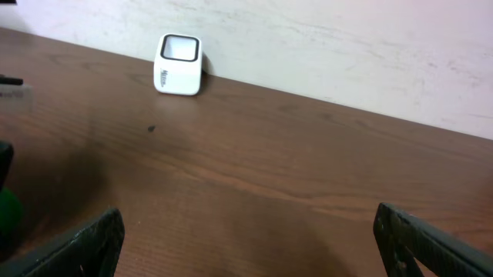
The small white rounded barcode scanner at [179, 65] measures 8.9 centimeters across.
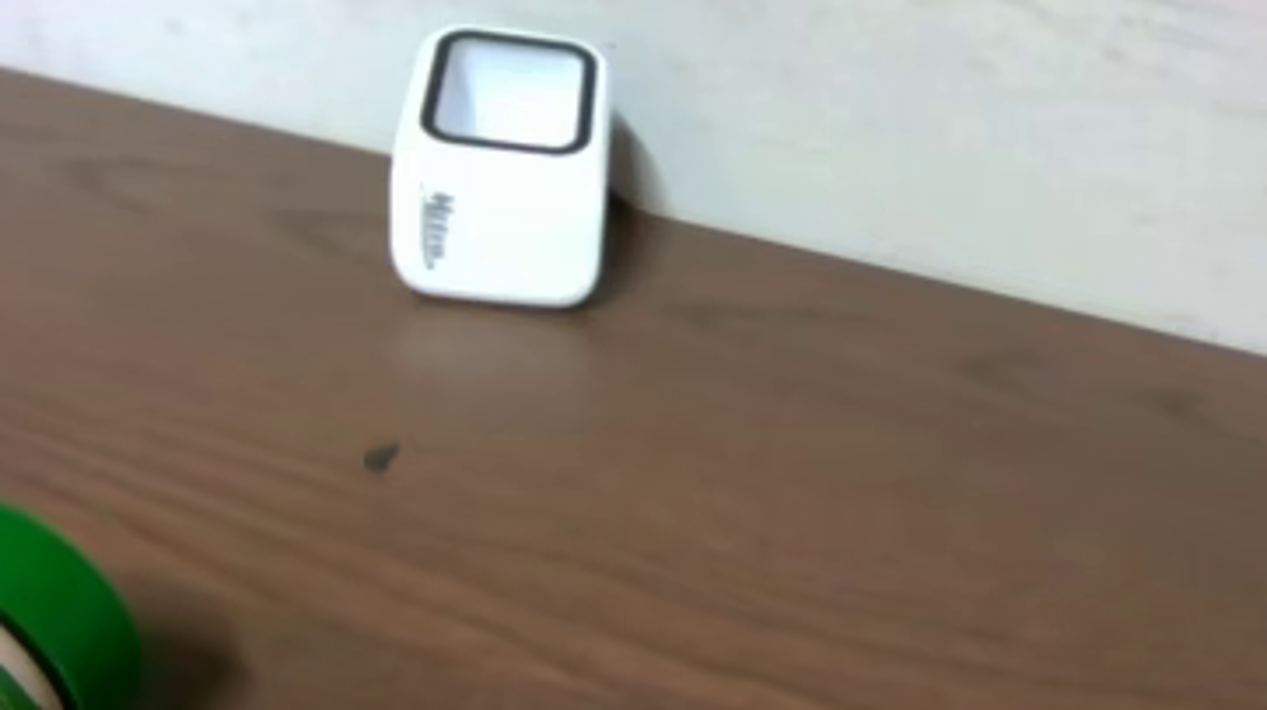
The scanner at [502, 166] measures 8.9 centimeters across.
